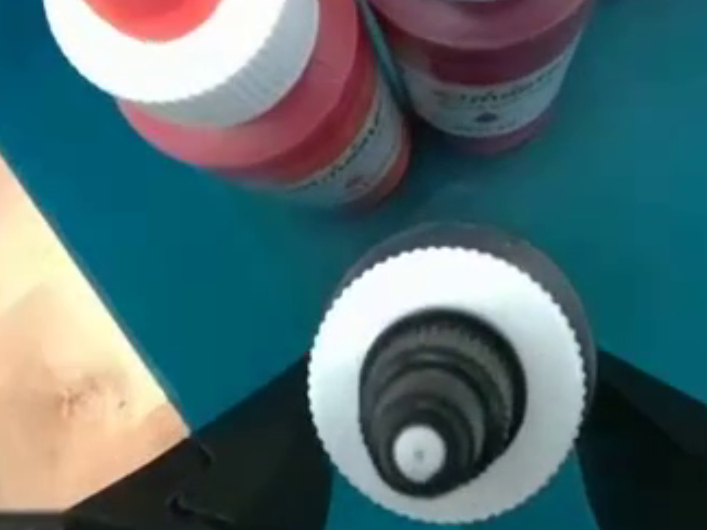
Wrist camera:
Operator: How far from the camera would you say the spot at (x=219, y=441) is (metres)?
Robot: 0.075 m
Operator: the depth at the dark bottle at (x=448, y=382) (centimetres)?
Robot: 5.7 cm
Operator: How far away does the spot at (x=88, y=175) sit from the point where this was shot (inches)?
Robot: 4.8 in
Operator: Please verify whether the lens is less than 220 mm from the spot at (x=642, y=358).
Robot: yes
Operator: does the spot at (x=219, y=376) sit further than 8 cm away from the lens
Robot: yes
